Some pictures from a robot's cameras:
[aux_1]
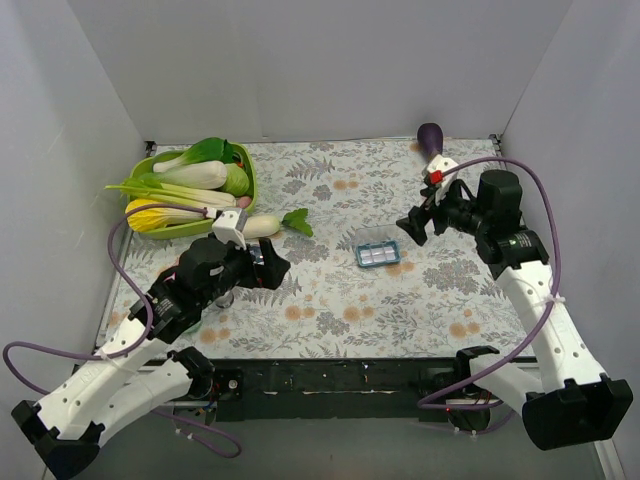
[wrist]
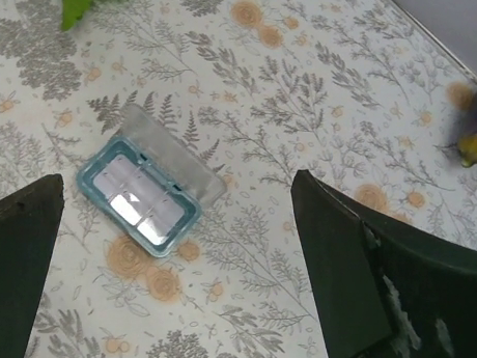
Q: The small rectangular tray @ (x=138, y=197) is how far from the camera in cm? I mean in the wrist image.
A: 40.1 centimeters
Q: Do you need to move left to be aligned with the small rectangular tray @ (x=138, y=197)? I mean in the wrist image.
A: yes
